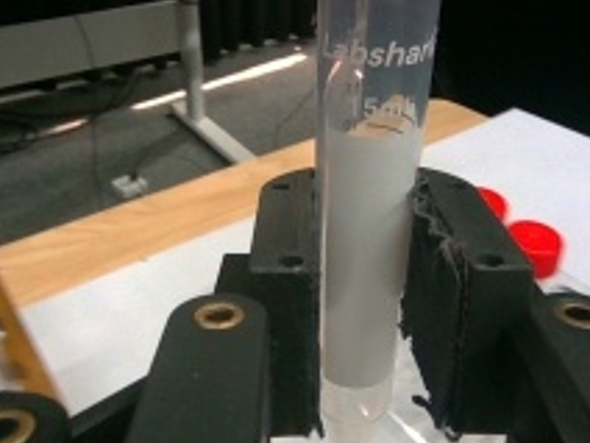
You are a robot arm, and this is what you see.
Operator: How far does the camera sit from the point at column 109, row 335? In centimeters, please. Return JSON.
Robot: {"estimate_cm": 33.8}
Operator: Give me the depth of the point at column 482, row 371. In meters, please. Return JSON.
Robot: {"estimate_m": 0.074}
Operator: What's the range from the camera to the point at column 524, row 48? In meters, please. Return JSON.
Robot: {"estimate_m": 1.247}
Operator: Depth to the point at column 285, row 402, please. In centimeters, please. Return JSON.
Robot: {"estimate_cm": 8.0}
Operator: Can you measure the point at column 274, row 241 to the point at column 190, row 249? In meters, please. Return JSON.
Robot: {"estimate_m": 0.333}
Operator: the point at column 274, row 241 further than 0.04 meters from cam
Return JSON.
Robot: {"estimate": true}
